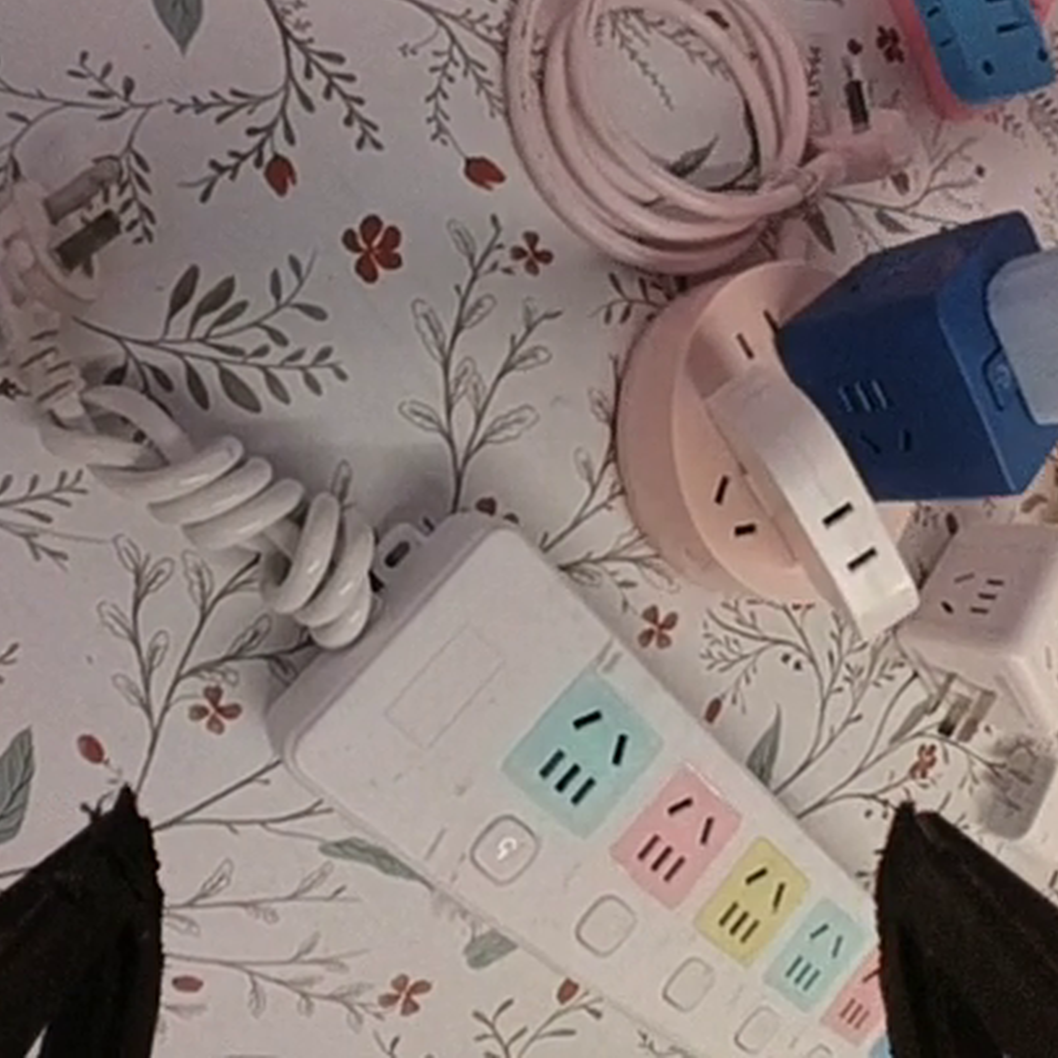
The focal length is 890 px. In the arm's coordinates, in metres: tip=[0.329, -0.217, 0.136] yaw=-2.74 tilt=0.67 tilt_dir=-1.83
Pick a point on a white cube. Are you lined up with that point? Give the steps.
White cube: at (1012, 616)
Where the gripper would land if lowered straight down: (311, 679)
Error right in the picture: about 0.218 m
Error up in the picture: about -0.003 m
Picture right, in the arm's axes = (cos(yaw), sin(yaw)) = (cos(-2.74), sin(-2.74)) = (-0.920, -0.391)
Picture up, in the arm's axes = (-sin(yaw), cos(yaw)) = (0.391, -0.920)
Move = error right * picture right + error up * picture up = 0.218 * (-0.920, -0.391) + (-0.003) * (0.391, -0.920) = (-0.202, -0.082) m
Target = tip + move = (0.329, -0.217) + (-0.202, -0.082) = (0.127, -0.299) m
Length of the move = sqrt((-0.202)^2 + (-0.082)^2) = 0.218 m
Lined up (within 0.02 m)? 0.218 >= 0.02, so no
